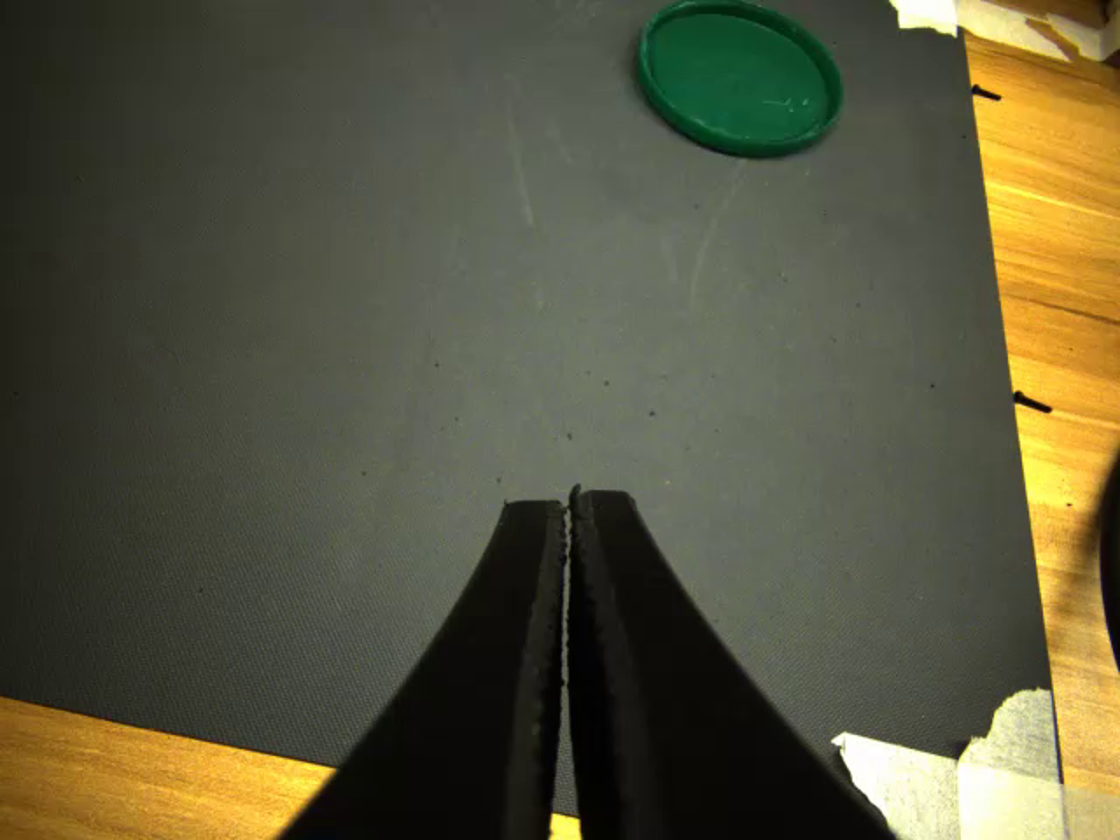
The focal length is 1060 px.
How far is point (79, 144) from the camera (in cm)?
32.7
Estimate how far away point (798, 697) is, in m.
0.283
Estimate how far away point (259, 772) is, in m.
0.253
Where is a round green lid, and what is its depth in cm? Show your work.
Position in the image: (732, 70)
Edge pixels: (640, 45), (839, 111)
Apparent size = √((839 - 640)² + (111 - 45)²) = 210 px
Actual size ≈ 7.7 cm
Depth = focal length · actual size / apparent size = 1060 · 7.7 / 210 = 38.9 cm
